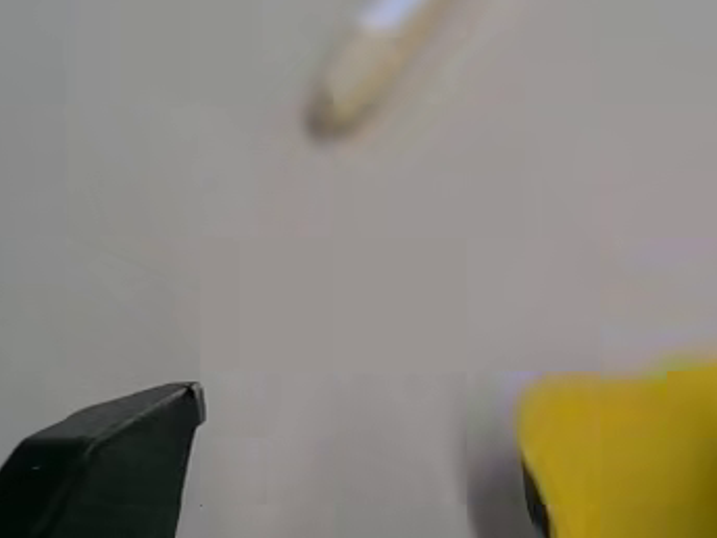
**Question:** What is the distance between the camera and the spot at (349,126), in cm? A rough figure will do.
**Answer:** around 20 centimetres

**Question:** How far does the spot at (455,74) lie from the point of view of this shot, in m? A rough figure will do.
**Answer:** around 0.22 metres

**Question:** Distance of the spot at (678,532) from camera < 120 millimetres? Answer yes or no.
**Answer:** yes

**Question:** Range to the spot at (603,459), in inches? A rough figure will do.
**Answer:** around 4 inches

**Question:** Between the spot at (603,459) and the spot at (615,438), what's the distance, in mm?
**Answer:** around 4 millimetres

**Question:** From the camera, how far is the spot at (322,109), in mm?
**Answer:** around 202 millimetres

